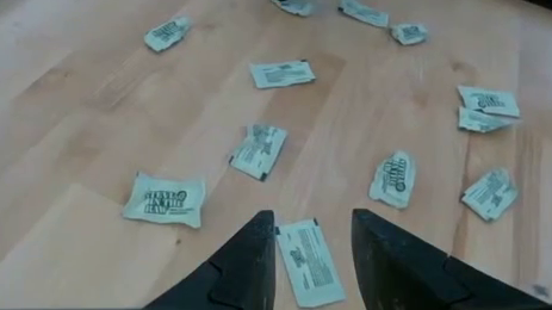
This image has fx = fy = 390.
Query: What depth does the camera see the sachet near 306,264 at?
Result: about 10.8 inches
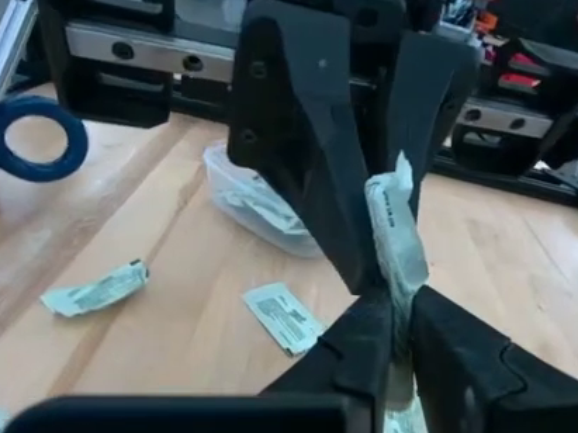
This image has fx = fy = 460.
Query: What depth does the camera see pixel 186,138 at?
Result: about 21.0 inches
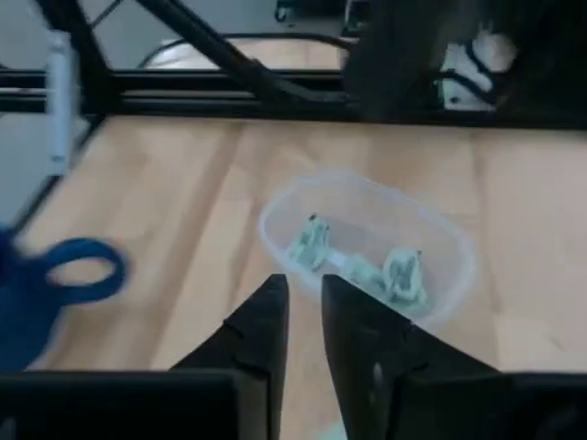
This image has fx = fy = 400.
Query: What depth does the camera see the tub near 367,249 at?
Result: about 12.7 inches
